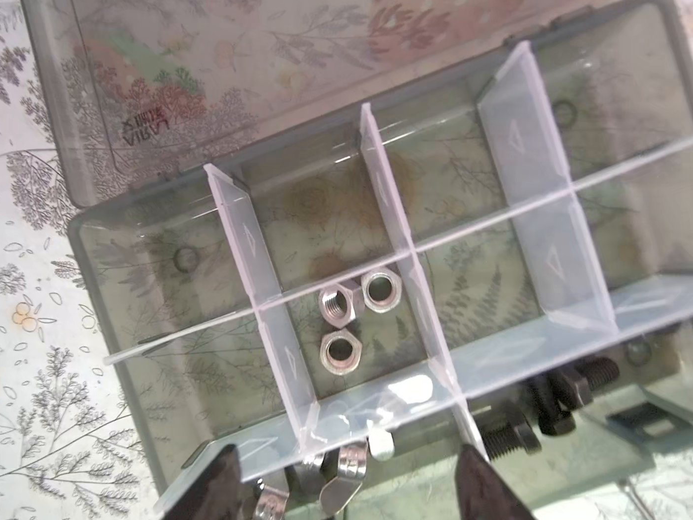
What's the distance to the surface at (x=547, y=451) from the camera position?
approx. 7.0 in
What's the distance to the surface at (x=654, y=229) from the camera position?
approx. 7.6 in
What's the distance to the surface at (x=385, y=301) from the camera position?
approx. 7.4 in
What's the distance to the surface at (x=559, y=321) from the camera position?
approx. 7.0 in
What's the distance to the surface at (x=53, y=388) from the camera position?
approx. 8.1 in
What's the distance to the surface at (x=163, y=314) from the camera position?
approx. 8.0 in
